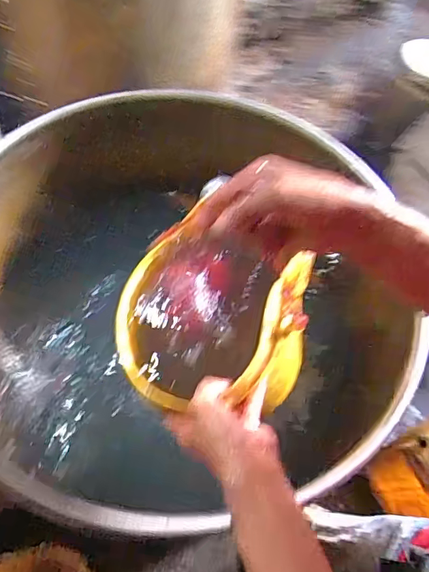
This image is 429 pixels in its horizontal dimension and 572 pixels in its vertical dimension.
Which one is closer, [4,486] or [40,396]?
[4,486]

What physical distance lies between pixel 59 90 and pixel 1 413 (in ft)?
4.65

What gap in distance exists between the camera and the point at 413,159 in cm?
155.1

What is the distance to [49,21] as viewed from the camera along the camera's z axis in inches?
56.51

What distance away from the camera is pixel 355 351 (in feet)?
2.72

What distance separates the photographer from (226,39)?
2.42 metres

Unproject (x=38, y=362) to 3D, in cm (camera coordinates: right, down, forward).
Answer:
(-32.6, 14.0, 82.1)

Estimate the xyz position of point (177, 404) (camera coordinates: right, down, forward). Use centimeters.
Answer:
(-3.9, 12.1, 47.0)

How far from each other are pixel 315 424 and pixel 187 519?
1.217ft

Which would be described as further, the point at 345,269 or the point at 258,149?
the point at 258,149

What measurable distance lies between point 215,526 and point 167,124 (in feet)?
2.42

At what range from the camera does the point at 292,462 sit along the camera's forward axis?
829 mm

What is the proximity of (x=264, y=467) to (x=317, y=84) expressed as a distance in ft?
8.14

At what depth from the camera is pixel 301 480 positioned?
82.3cm

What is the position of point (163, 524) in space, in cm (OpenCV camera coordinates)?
(-5.9, 26.8, 52.5)

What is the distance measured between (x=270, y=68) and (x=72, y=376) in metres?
2.18

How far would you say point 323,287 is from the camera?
2.562 feet

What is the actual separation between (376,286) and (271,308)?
1.157ft

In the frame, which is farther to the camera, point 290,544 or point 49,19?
point 49,19

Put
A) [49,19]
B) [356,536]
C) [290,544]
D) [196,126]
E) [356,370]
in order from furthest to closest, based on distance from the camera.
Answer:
[49,19] > [196,126] > [356,370] > [356,536] > [290,544]

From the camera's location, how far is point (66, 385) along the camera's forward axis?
82.8 cm

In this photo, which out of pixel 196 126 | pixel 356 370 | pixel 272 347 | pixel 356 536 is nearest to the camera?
pixel 272 347

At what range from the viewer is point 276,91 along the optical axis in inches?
95.36
